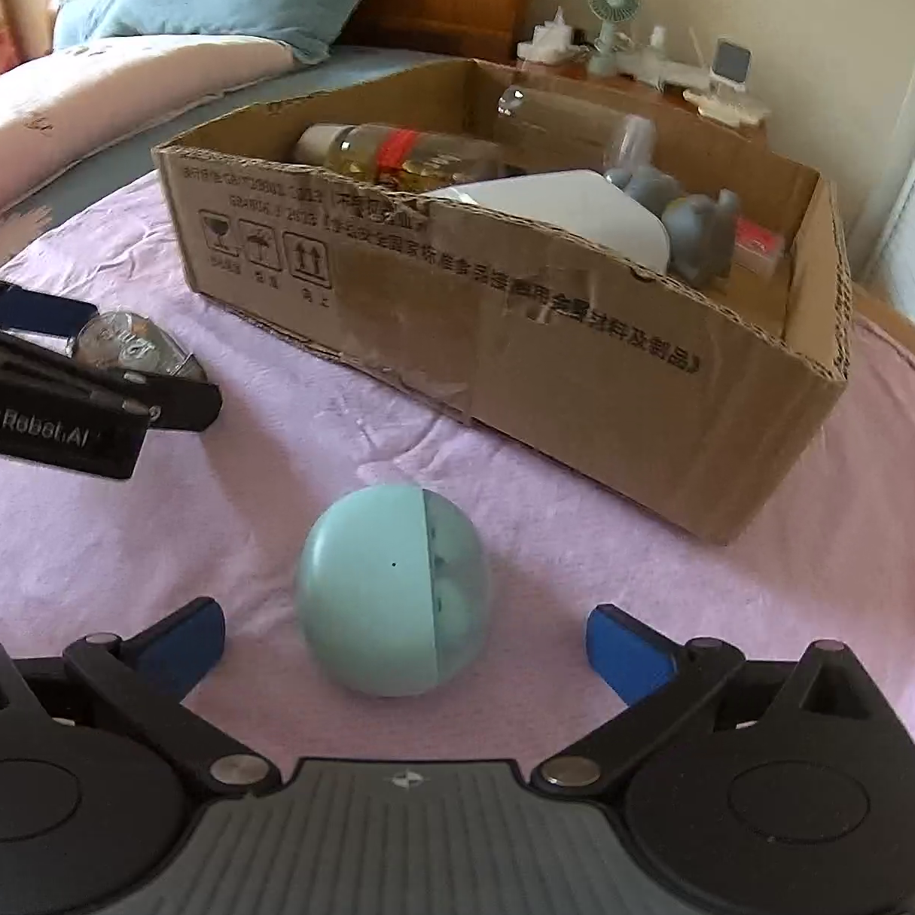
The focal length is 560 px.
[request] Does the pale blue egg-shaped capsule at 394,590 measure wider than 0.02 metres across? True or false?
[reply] True
